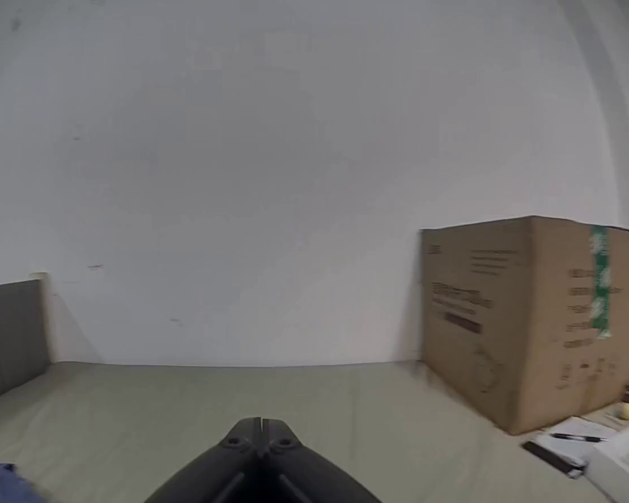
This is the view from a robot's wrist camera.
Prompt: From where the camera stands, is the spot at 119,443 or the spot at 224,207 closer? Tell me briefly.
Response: The closer one is the spot at 119,443.

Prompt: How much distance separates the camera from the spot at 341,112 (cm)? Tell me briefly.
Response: Maybe 118 cm.

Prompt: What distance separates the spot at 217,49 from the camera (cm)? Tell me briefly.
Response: 112 cm or so.

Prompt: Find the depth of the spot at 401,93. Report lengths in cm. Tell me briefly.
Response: The spot at 401,93 sits about 121 cm away.

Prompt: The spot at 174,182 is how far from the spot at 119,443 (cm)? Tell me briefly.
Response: Around 90 cm, point to point.

